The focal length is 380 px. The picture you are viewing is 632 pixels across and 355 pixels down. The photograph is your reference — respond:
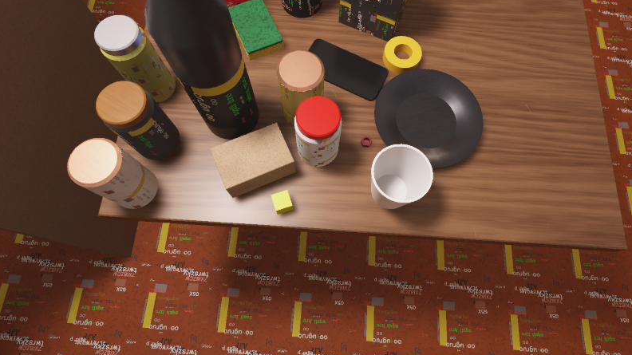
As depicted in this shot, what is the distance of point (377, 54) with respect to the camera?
66.9 centimetres

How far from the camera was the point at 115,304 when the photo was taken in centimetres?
115.8

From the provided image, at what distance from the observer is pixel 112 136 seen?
1.06 m

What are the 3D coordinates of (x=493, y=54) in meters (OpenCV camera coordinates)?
(0.320, -0.221, 0.670)

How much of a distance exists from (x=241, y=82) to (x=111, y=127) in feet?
0.59

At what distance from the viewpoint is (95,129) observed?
97.8 centimetres

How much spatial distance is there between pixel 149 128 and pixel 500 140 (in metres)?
0.54

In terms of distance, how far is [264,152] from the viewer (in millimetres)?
558

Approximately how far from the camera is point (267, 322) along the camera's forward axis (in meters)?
1.14

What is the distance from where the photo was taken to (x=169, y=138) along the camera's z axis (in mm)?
575

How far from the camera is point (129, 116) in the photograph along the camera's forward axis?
0.49 metres

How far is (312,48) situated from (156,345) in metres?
0.97

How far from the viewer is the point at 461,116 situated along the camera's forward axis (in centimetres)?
62.4

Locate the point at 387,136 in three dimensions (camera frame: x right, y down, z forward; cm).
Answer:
(11.5, -6.6, 60.4)

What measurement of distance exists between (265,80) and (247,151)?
161 mm

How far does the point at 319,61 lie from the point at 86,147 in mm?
319

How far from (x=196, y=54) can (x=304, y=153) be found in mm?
213

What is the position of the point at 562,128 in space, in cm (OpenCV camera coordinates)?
(41.8, -8.3, 62.6)
